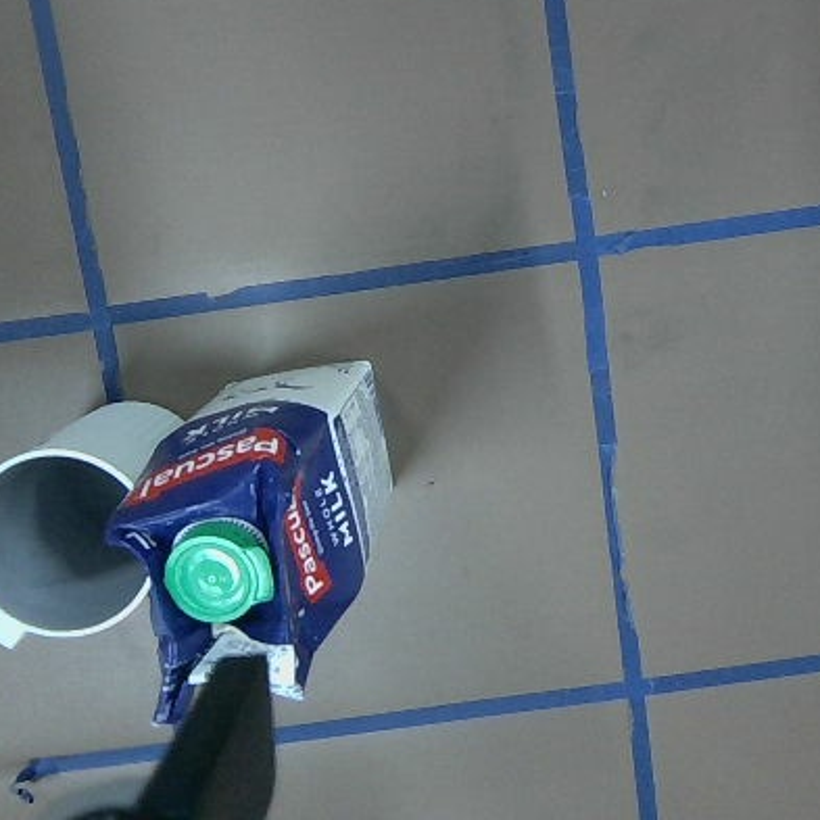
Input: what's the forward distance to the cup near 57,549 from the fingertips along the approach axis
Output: 295 mm
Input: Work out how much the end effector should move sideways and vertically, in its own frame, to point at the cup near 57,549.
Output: 219 mm left and 86 mm down
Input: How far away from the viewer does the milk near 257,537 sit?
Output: 314 mm
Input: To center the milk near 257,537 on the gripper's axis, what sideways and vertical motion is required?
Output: 87 mm left and 30 mm down
